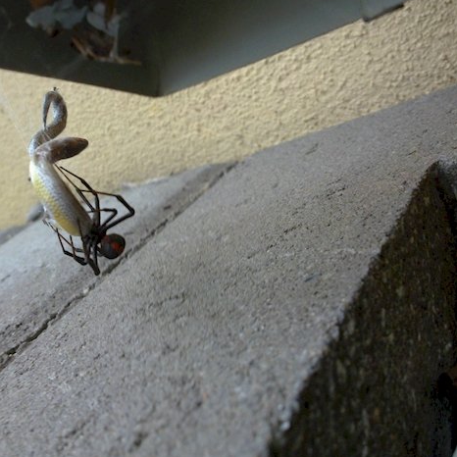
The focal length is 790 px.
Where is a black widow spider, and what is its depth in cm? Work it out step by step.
Location: (96, 228)
Endpoints: (84, 179), (99, 273)
Size in pixels = √((99 - 84)² + (273 - 179)²) = 95 px
True size ≈ 3.4 cm
Depth = focal length · true size / size in pixels = 790 · 3.4 / 95 = 28.3 cm
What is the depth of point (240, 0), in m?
0.32
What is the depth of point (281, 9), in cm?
32.0
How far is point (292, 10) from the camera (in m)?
0.32
